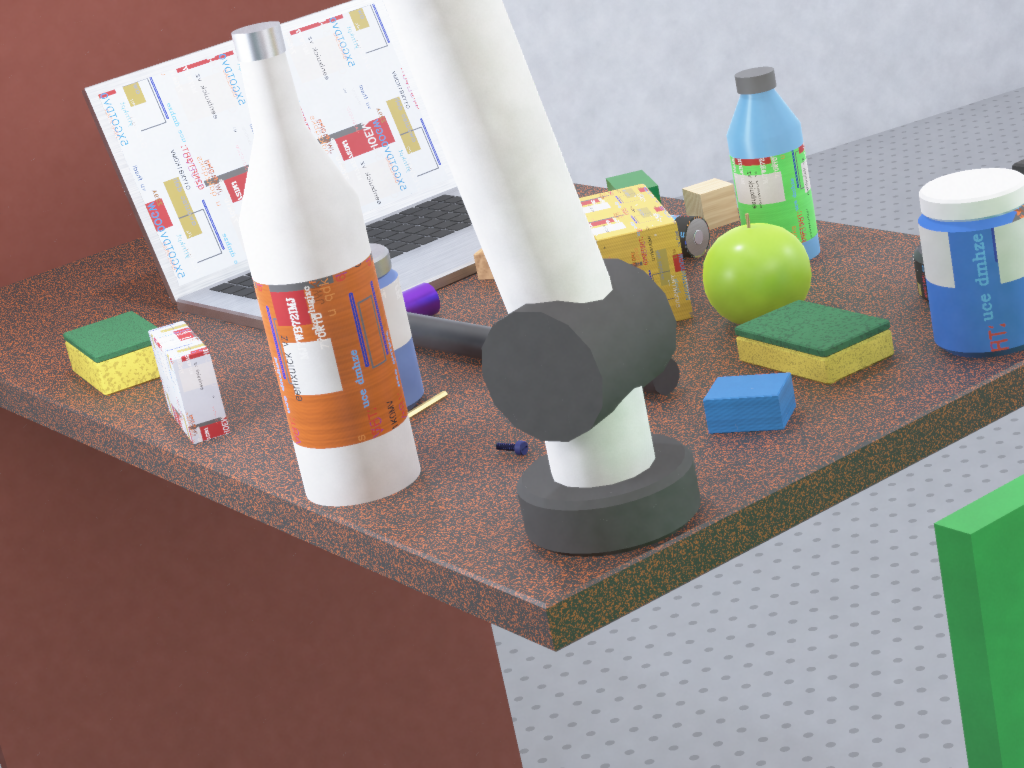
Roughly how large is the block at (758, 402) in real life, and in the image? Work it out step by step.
True span: about 5.7 cm
Edges: (704, 406), (794, 400)
Span in the image = sqrt((794 - 704)^2 + (406 - 400)^2) = 90 px
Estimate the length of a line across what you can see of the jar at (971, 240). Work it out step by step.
True span: about 12.1 cm
Edges: (971, 170), (971, 357)
Span in the image = 357 - 170 = 187 px
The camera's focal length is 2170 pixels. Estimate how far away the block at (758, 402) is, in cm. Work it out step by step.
Depth = focal length * true span / span in the image = 2170 * 5.7 / 90 = 137.4 cm
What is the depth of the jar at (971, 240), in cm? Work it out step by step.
Depth = focal length * true span / span in the image = 2170 * 12.1 / 187 = 140.4 cm
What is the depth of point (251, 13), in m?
2.173
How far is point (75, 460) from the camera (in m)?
2.142
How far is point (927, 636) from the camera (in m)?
2.771
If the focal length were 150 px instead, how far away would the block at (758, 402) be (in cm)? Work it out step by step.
Depth = focal length * true span / span in the image = 150 * 5.7 / 90 = 9.5 cm
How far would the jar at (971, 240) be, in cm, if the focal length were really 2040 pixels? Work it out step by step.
Depth = focal length * true span / span in the image = 2040 * 12.1 / 187 = 132.0 cm
